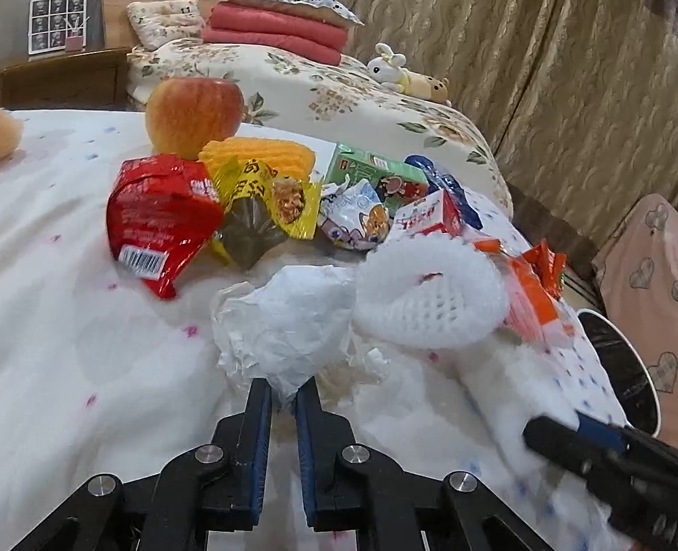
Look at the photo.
distance camera the point at 125,458
Round it.
Answer: About 4 inches
How far back from the lens is the point at 260,176? Round it.
Answer: About 7 inches
What distance separates the point at 108,305 from the point at 157,47? Round it.
Answer: About 57 inches
Give an estimate of the distance between the point at 125,458 and the point at 163,190. Round it.
Answer: About 5 inches
Does the point at 4,356 appear deeper in the image than the point at 157,47? (Y/N)
Answer: N
Is it the case that the point at 319,428 is closer to the camera than the point at 108,305? (Y/N)
Answer: Y
dist the point at 260,176 to the point at 4,356? Round it.
Answer: About 6 inches
Could you estimate how far the point at 163,190 is from the camera? Round it.
Answer: About 6 inches
